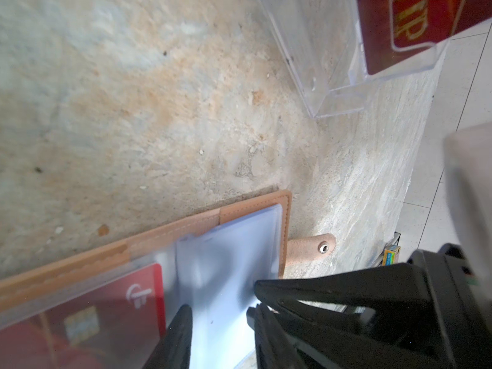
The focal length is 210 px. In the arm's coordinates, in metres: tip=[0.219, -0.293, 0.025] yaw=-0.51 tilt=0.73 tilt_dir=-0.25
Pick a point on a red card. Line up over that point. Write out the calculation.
Red card: pixel (103, 329)
Going straight down, the gripper lands at: (207, 302)
Offset right in the picture: about -0.043 m
Offset up in the picture: about 0.015 m (measured parallel to the ground, though from here the point appears below the landing spot)
Picture right, in the arm's axes = (cos(yaw), sin(yaw)) = (cos(-0.51), sin(-0.51)) = (0.873, -0.488)
Picture up, in the arm's axes = (-sin(yaw), cos(yaw)) = (0.488, 0.873)
Move = offset right * picture right + offset up * picture up = -0.043 * (0.873, -0.488) + 0.015 * (0.488, 0.873) = (-0.030, 0.034) m
Goal = tip + move = (0.219, -0.293) + (-0.030, 0.034) = (0.189, -0.259) m
Distance to move = sqrt((-0.030)^2 + 0.034^2) = 0.045 m
Lined up already (within 0.02 m)? 0.045 >= 0.02, so no
